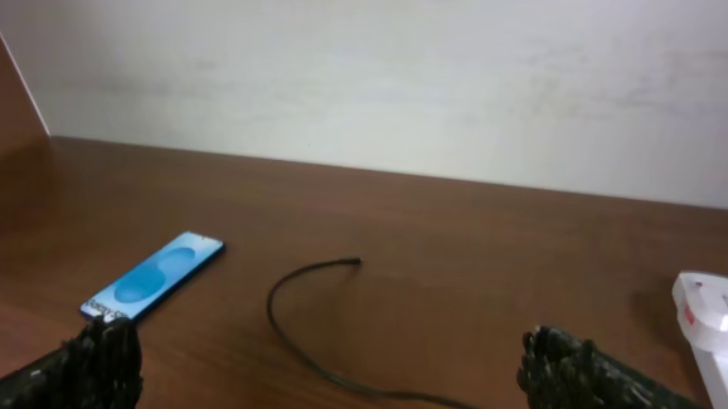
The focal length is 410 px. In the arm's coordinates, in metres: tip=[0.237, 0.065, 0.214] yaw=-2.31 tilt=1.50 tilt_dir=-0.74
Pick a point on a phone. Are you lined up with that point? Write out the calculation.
Phone: pixel (129, 298)
Where the gripper would land if it went straight down: below the image
Error right in the image ≈ -0.245 m
Error up in the image ≈ 0.263 m
Image right, in the arm's axes = (cos(yaw), sin(yaw)) = (cos(-2.31), sin(-2.31)) = (-0.674, -0.739)
Image up, in the arm's axes = (-sin(yaw), cos(yaw)) = (0.739, -0.674)
Move = error right × image right + error up × image up = -0.245 × (-0.674, -0.739) + 0.263 × (0.739, -0.674) = (0.359, 0.004) m
Goal = tip + move = (0.237, 0.065) + (0.359, 0.004) = (0.596, 0.069) m
Length of the move = √(0.359² + 0.004²) = 0.359 m
Lined up (within 0.02 m)? 0.359 ≥ 0.02, so no
